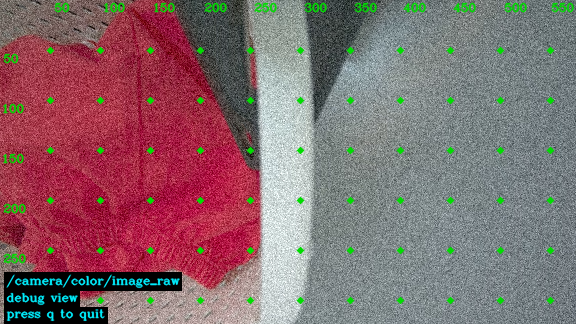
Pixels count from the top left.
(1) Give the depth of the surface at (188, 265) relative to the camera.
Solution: About 15.4 centimetres.
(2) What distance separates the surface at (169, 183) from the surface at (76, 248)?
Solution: Approximately 7.1 centimetres.
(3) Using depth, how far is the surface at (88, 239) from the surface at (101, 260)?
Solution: I'd say 1.7 centimetres.
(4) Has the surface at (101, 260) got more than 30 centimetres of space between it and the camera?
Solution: No
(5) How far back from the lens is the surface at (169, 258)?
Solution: Estimated at 15.1 centimetres.
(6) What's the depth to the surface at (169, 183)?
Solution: Its depth is about 14.8 centimetres.
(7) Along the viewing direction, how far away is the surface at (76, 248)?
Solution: Looks like 14.3 centimetres.
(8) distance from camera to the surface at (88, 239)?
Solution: 14.4 centimetres or so.
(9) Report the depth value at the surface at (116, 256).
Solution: Approximately 15.3 centimetres.
